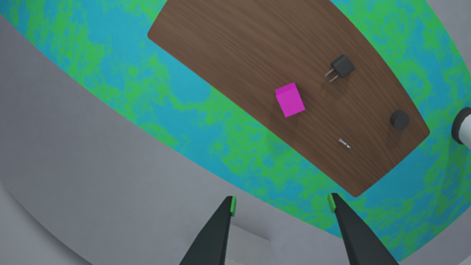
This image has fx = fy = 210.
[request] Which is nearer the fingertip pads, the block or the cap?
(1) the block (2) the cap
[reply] (1) the block
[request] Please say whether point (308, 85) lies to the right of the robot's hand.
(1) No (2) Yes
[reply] (2) Yes
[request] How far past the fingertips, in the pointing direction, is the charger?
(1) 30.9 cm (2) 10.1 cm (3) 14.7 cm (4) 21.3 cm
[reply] (4) 21.3 cm
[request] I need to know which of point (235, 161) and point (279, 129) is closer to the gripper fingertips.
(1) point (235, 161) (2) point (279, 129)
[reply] (2) point (279, 129)
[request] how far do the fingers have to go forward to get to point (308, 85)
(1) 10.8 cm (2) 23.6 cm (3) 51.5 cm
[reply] (2) 23.6 cm
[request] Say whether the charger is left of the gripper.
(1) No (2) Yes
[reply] (1) No
